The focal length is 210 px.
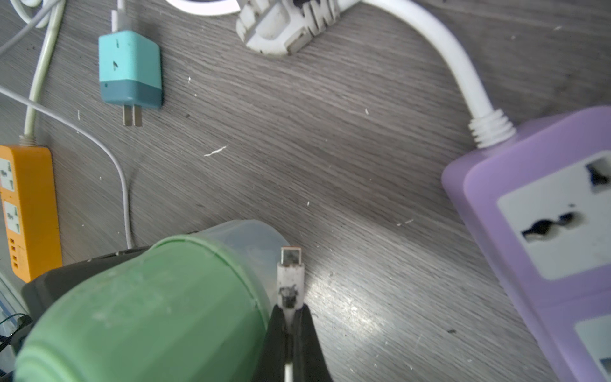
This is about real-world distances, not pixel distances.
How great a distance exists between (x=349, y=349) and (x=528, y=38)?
0.593 feet

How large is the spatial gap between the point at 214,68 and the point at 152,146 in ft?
0.294

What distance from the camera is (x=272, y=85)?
14.1 cm

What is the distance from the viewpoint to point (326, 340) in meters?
0.151

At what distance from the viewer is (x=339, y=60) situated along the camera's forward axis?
12.4 cm

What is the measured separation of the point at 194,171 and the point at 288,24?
0.122 m

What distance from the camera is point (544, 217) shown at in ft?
0.251

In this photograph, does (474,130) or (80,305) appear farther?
(474,130)

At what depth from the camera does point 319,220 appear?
5.56 inches

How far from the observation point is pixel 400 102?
4.53 inches

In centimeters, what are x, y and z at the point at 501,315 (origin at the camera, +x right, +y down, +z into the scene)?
(10.7, 5.9, 11.0)

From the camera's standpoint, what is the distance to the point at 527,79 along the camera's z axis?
0.311 feet

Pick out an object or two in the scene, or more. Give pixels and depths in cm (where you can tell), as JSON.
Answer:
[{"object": "white USB plug", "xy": [290, 281], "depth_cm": 8.1}, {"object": "orange power strip", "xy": [29, 212]}, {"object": "teal adapter", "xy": [130, 69], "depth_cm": 15.4}]

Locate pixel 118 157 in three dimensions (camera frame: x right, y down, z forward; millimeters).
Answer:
(-174, -33, 212)

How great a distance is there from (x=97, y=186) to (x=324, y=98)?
259 millimetres

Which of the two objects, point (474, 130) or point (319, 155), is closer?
point (474, 130)

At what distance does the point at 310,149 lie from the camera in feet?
0.450

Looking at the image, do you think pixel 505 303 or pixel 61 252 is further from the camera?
pixel 61 252
